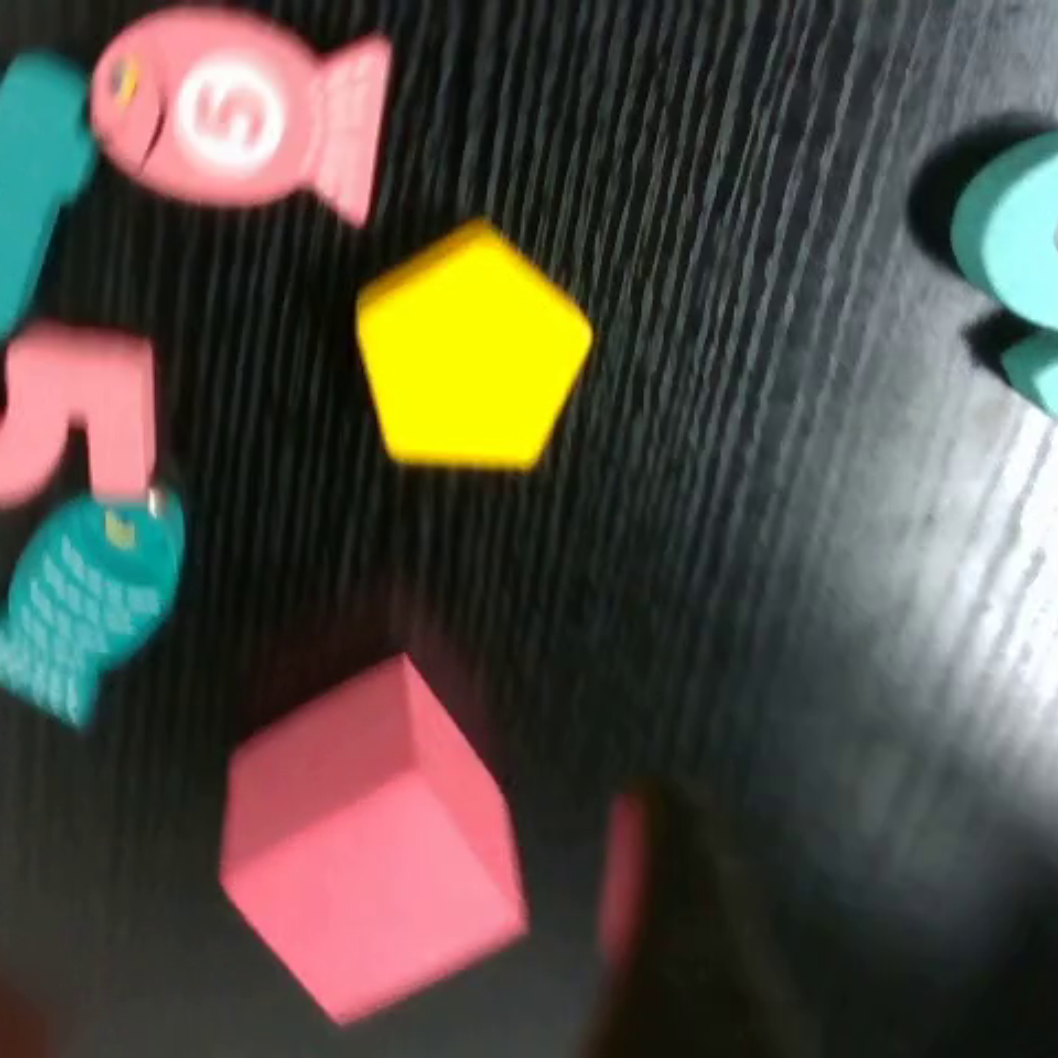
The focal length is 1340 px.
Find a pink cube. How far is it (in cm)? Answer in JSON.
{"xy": [371, 862], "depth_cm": 21.3}
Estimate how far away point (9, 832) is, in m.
0.247
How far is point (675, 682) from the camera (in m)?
0.227
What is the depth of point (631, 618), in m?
0.223
